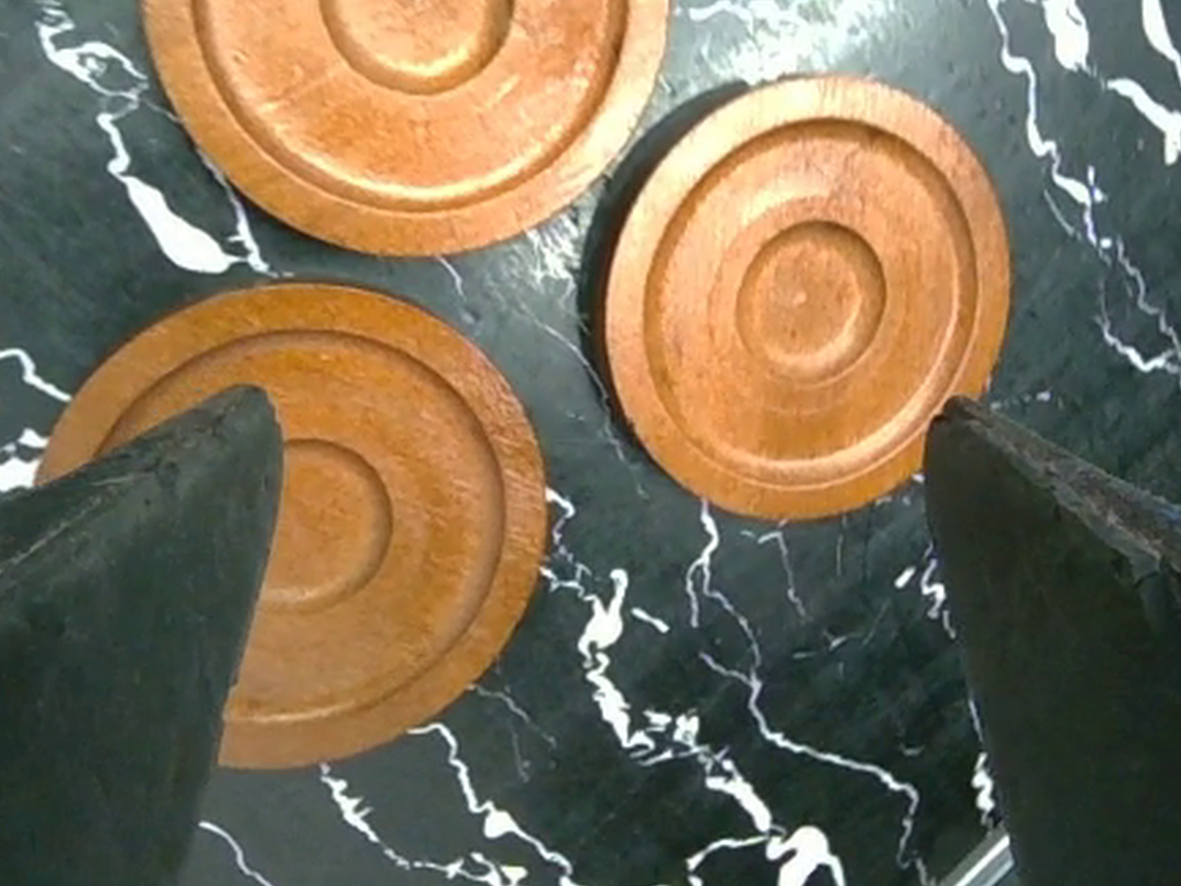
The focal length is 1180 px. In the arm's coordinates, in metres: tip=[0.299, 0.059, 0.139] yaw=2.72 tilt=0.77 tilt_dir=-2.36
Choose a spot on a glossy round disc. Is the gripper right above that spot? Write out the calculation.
Glossy round disc: at (803, 317)
Where the gripper would land: (421, 262)
Error right in the image ≈ 0.094 m
Error up in the image ≈ -0.018 m
Image right, in the arm's axes = (cos(yaw), sin(yaw)) = (cos(2.72), sin(2.72)) = (-0.912, 0.409)
Image up, in the arm's axes = (-sin(yaw), cos(yaw)) = (-0.409, -0.912)
Move = error right · image right + error up · image up = 0.094 · (-0.912, 0.409) + (-0.018) · (-0.409, -0.912) = (-0.078, 0.055) m
New position = tip + move = (0.299, 0.059) + (-0.078, 0.055) = (0.221, 0.114) m
Distance to move = √((-0.078)² + 0.055²) = 0.095 m
Lined up (within 0.02 m)? 0.095 ≥ 0.02, so no
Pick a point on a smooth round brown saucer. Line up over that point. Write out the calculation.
Smooth round brown saucer: at (418, 505)
Where the gripper would land: (421, 262)
Error right in the image ≈ -0.004 m
Error up in the image ≈ -0.053 m
Image right, in the arm's axes = (cos(yaw), sin(yaw)) = (cos(2.72), sin(2.72)) = (-0.912, 0.409)
Image up, in the arm's axes = (-sin(yaw), cos(yaw)) = (-0.409, -0.912)
Move = error right · image right + error up · image up = -0.004 · (-0.912, 0.409) + (-0.053) · (-0.409, -0.912) = (0.025, 0.047) m
New position = tip + move = (0.299, 0.059) + (0.025, 0.047) = (0.324, 0.106) m
Distance to move = √(0.025² + 0.047²) = 0.053 m
Lined up already (within 0.02 m)? 0.053 ≥ 0.02, so no
